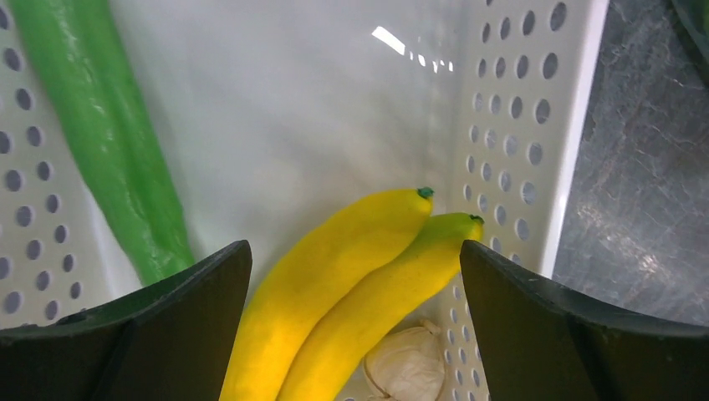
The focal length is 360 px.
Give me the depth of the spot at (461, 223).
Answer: approximately 154mm
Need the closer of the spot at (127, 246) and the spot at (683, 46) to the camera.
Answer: the spot at (127, 246)
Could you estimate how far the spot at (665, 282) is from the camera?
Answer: approximately 249mm
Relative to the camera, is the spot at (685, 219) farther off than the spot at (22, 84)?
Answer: yep
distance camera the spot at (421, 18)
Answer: approximately 174mm
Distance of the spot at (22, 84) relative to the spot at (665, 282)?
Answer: approximately 379mm
